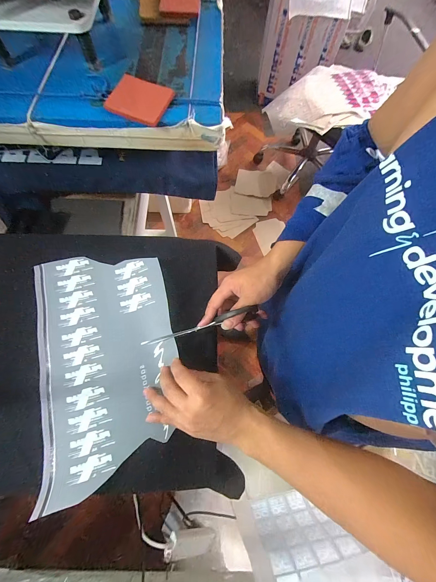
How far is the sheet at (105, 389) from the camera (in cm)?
37.7
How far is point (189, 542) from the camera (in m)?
0.490
